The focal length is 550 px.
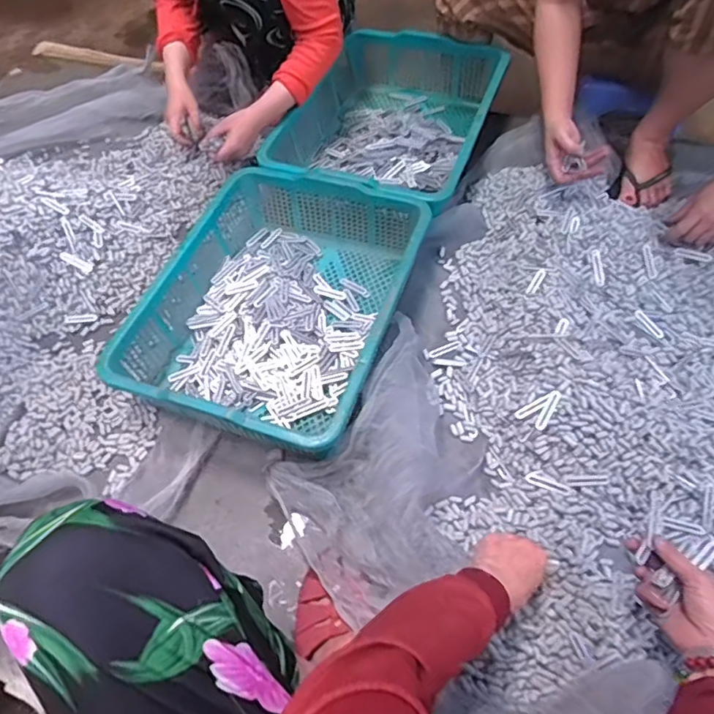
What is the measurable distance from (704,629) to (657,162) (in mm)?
900

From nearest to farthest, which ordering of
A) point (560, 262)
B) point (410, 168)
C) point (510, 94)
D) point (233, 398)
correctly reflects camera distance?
point (233, 398) → point (560, 262) → point (410, 168) → point (510, 94)

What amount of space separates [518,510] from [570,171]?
0.609 metres

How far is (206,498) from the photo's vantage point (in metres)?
0.810

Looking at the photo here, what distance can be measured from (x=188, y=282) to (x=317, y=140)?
48.8 centimetres

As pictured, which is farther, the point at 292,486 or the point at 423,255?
the point at 423,255

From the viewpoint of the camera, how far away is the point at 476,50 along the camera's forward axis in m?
1.185

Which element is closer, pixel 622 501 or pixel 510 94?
pixel 622 501

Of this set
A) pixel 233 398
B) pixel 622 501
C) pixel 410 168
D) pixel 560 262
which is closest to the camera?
pixel 622 501

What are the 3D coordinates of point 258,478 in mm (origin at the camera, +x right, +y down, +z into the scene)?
(-145, 180, 815)

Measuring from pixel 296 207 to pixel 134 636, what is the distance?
2.750ft

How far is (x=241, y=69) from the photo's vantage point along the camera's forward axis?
50.42 inches

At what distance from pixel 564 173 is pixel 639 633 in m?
0.738

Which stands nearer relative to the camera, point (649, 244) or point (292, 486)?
point (292, 486)

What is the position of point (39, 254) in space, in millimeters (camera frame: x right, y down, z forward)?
(-582, -189, 1014)

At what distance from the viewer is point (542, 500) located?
747 mm

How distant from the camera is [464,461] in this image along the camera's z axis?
0.806 metres

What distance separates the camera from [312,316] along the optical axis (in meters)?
0.952

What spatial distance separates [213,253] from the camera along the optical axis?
101.2 centimetres

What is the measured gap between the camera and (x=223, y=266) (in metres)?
1.011

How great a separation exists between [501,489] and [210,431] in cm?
44.6

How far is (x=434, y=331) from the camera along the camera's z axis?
37.65 inches

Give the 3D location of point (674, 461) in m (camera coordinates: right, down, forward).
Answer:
(0.446, 0.146, 0.775)
